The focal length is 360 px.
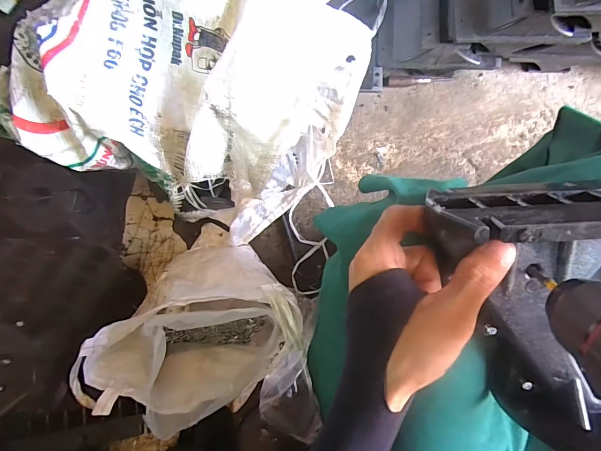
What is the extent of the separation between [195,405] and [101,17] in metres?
0.606

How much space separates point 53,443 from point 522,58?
3.503 feet

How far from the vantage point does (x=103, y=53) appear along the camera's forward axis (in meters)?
0.575

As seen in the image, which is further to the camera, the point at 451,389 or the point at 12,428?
the point at 12,428

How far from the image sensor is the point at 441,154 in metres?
0.736

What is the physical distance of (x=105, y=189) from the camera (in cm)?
71.7

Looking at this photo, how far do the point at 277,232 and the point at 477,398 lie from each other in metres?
0.522

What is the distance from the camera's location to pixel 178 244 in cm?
76.8

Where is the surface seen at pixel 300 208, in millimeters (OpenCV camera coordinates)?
(0, -39, 751)

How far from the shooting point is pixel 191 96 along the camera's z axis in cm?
61.7

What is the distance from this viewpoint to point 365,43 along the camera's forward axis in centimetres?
58.7

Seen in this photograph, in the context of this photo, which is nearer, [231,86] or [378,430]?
[378,430]

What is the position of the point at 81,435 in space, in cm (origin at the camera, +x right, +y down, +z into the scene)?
(-34.5, 32.8, 59.7)

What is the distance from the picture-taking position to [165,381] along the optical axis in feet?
1.960

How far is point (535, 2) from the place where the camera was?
535mm

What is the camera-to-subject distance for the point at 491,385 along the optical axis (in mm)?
272

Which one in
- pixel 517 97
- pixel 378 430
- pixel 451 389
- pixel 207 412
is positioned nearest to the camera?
pixel 378 430

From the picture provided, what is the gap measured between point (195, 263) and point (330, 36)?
1.509 feet

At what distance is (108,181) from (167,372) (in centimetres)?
38.4

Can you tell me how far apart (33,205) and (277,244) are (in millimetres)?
420

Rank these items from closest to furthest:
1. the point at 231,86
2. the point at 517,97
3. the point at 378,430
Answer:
the point at 378,430 → the point at 231,86 → the point at 517,97

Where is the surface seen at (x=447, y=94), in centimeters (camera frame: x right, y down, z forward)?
(31.7, -28.3, 74.6)
